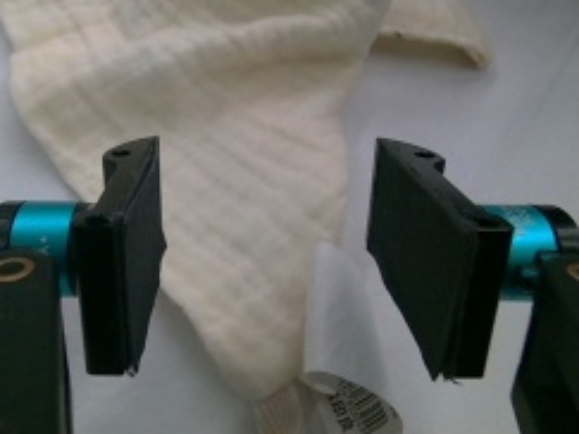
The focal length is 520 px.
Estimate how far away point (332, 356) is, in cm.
10.6
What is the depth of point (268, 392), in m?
0.126
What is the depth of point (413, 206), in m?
0.086
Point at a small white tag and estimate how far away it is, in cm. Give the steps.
Position in the image: (358, 416)
Edge pixels: (318, 410), (391, 410)
Span in pixels = 391 - 318 = 73 px
Actual span: about 1.6 cm
Depth = focal length * actual span / span in pixels = 520 * 1.6 / 73 = 11.4 cm
